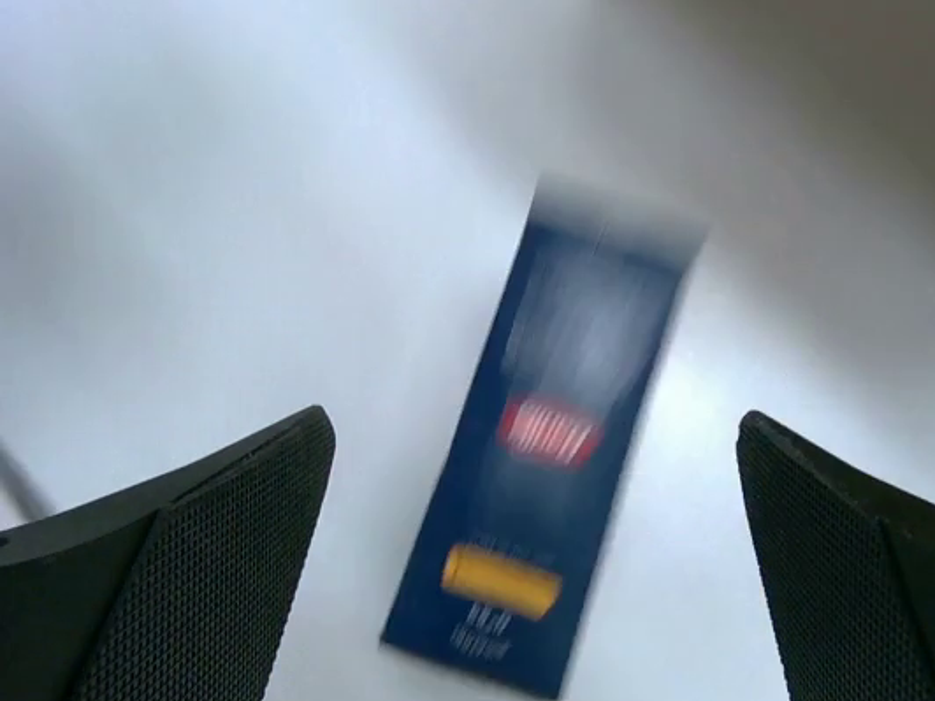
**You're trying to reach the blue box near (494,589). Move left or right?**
Left.

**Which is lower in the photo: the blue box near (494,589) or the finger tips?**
The blue box near (494,589).

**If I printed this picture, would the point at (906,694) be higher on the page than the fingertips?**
No.

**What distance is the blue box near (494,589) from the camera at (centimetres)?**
Around 24.5 cm.

